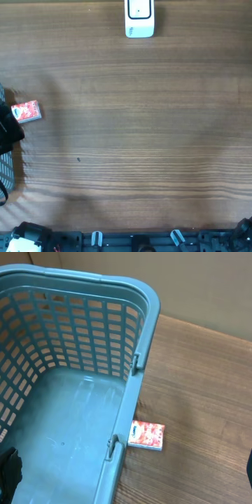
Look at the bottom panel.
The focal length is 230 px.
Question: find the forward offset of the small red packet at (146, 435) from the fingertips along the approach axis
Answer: 11.9 inches

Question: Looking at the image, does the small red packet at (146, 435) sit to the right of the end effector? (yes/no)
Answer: Yes

